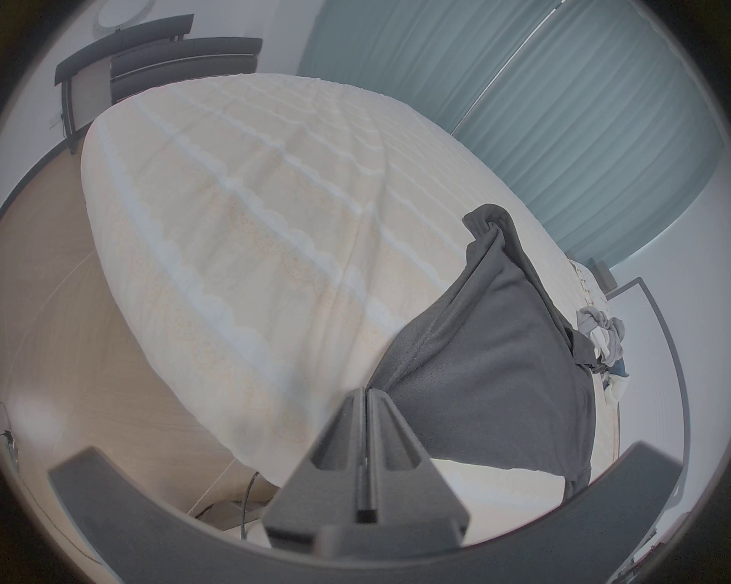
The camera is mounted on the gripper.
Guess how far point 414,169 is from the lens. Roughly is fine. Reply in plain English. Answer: Relative to the camera, point 414,169 sits at a depth of 0.30 m.
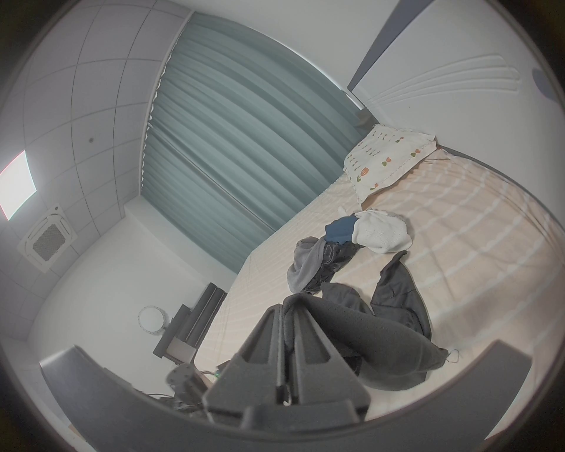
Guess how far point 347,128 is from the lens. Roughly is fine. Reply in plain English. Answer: Relative to the camera, point 347,128 sits at a depth of 1.21 m.
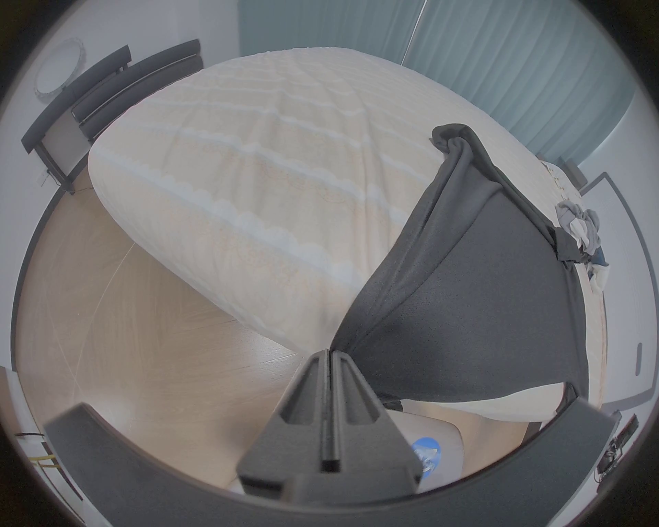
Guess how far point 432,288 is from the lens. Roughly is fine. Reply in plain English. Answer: Relative to the camera, point 432,288 sits at a depth of 0.12 m.
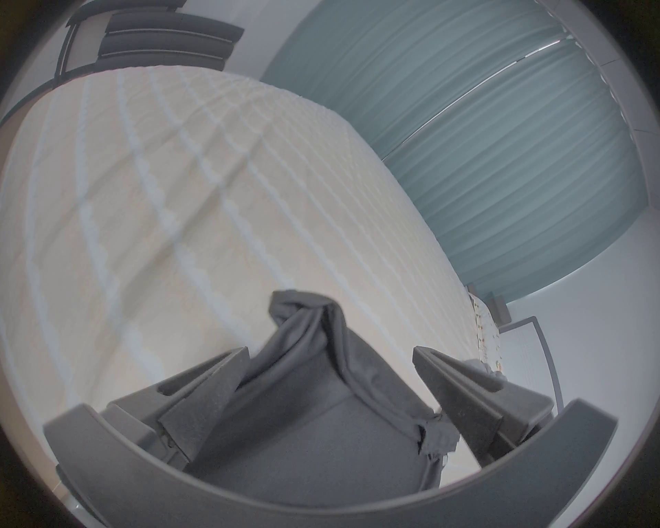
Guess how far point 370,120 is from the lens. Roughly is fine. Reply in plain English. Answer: Relative to the camera, point 370,120 sits at a depth of 1.16 m.
